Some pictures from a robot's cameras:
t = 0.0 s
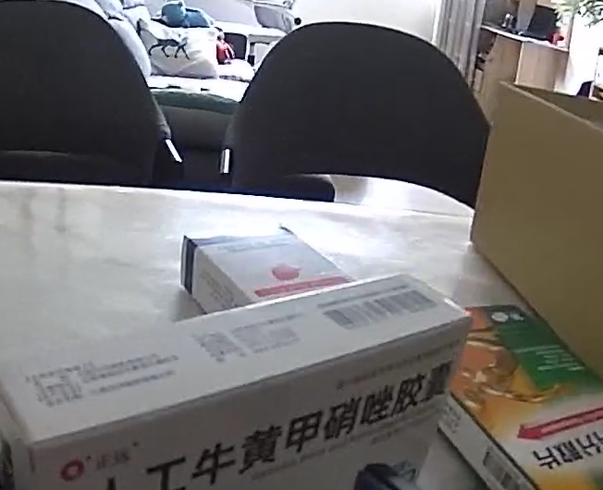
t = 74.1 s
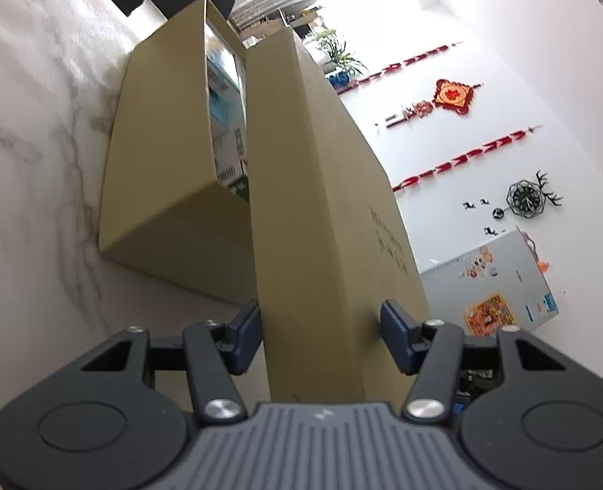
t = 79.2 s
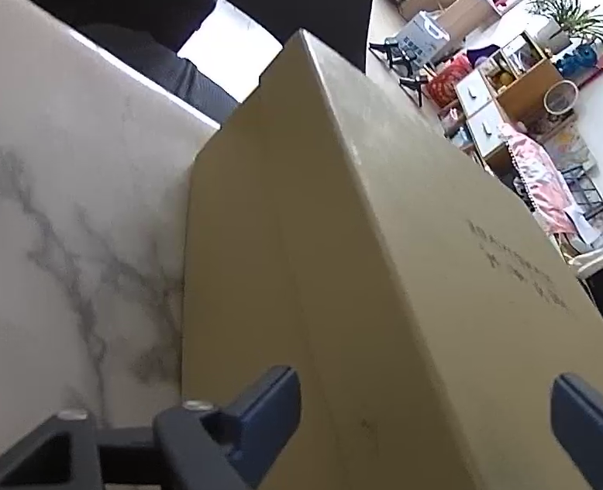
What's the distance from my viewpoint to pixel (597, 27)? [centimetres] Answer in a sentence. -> Pixel (597, 27) has a depth from the camera of 294.0 cm.
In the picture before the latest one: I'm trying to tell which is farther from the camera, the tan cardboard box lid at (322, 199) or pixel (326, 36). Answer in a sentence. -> Of the tan cardboard box lid at (322, 199) and pixel (326, 36), the one sitting further away is pixel (326, 36).
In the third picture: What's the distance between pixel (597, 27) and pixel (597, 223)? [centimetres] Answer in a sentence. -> The distance of pixel (597, 27) from pixel (597, 223) is about 131.8 cm.
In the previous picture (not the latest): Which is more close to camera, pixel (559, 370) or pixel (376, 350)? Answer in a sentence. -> Between pixel (559, 370) and pixel (376, 350), the lens is nearest to pixel (559, 370).
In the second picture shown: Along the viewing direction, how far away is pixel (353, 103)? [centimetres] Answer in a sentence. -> The estimated depth of pixel (353, 103) from the camera is 309.9 cm.
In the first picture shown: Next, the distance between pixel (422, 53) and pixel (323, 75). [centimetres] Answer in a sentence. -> Pixel (422, 53) and pixel (323, 75) are 17.9 cm apart.
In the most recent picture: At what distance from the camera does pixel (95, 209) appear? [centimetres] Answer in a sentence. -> The camera's distance to pixel (95, 209) comes out to 30.4 cm.
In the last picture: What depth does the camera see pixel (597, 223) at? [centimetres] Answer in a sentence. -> The camera sees pixel (597, 223) at a depth of 250.2 cm.
